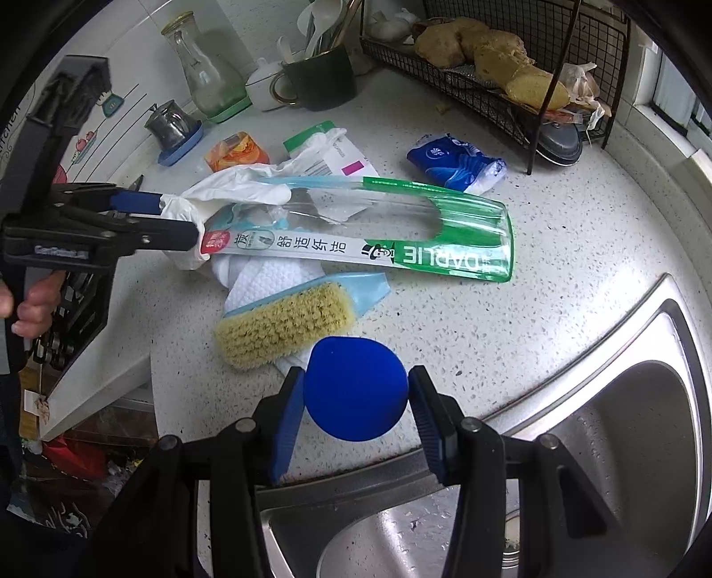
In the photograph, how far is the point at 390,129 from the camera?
244 mm

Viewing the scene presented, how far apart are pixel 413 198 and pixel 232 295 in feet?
0.467

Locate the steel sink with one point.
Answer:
(601, 445)

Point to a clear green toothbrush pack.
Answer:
(401, 236)

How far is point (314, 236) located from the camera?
16.4 cm

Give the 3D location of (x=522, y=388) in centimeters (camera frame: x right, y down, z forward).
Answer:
(9.8, 5.3, 13.3)

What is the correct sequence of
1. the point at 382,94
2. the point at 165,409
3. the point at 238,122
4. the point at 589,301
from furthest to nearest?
the point at 238,122, the point at 382,94, the point at 165,409, the point at 589,301

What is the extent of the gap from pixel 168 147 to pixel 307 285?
0.506 m

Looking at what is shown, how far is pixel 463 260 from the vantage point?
157 mm

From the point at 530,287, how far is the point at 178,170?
1.828 feet

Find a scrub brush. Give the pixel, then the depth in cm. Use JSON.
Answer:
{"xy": [285, 329], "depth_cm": 14.9}

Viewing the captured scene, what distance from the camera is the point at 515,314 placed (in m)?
0.150

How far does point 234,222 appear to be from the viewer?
0.169 metres

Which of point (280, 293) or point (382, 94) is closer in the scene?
point (280, 293)

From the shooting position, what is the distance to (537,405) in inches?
4.92

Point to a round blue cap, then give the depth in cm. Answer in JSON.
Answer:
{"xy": [356, 387], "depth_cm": 10.0}

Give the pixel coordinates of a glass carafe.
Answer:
(205,76)

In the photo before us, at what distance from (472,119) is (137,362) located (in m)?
0.469

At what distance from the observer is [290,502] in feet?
0.449

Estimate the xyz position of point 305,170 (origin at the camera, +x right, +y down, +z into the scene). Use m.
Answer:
(-0.046, -0.110, 0.204)

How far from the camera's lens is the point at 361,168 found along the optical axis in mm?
193

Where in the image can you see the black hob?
(76, 311)

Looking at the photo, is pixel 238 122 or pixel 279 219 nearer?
pixel 279 219
